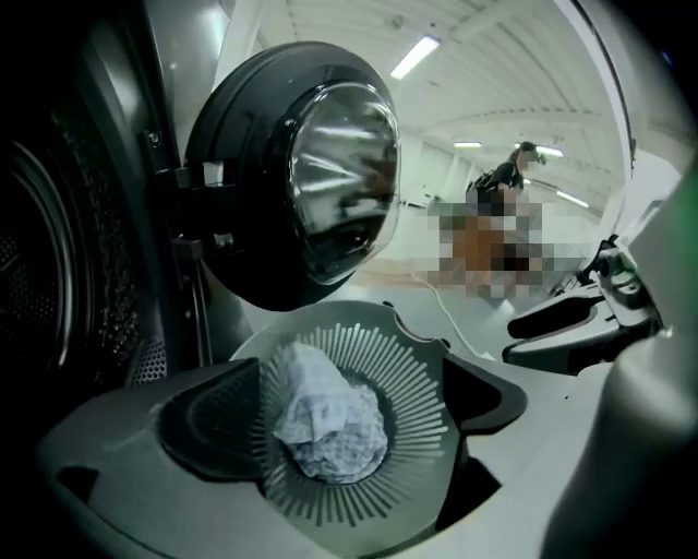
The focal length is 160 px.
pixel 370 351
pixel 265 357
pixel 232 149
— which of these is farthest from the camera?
pixel 370 351

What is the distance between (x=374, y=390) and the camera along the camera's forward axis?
406 mm

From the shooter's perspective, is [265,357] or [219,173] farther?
[265,357]

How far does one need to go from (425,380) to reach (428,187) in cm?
675.0

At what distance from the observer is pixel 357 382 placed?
1.396ft

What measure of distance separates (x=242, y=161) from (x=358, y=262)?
238 mm

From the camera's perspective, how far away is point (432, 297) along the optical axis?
0.834 metres

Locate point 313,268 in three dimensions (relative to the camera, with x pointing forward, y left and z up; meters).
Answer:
(0.202, 0.050, 0.013)

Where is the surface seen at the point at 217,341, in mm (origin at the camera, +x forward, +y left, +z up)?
(185, 191, -88)

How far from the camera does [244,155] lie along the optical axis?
0.351 ft

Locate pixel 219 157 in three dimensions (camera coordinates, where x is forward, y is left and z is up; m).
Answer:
(0.095, 0.110, 0.100)

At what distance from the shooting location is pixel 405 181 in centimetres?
523.7

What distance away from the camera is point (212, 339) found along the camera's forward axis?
0.570ft

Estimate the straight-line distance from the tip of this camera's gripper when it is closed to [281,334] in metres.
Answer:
0.196

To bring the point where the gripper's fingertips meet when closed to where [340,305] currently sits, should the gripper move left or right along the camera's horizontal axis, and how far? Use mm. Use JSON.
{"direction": "left", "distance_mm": 31}

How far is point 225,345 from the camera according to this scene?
0.661 feet

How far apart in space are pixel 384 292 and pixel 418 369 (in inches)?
20.81

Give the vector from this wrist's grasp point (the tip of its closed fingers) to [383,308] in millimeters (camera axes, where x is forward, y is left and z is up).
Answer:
(187, -46, -1)

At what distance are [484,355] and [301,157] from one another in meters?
0.838

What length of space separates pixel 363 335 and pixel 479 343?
2.016 ft

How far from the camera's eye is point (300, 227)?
161 mm

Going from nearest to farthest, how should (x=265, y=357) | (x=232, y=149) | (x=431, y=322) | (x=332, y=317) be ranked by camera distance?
1. (x=232, y=149)
2. (x=265, y=357)
3. (x=332, y=317)
4. (x=431, y=322)

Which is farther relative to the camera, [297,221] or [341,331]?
[341,331]

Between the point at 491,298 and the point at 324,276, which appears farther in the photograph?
the point at 491,298

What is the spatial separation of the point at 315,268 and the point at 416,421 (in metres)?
0.360

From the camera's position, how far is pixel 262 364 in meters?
0.231

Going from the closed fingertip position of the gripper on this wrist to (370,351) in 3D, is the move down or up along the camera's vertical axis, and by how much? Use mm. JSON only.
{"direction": "down", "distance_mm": 115}
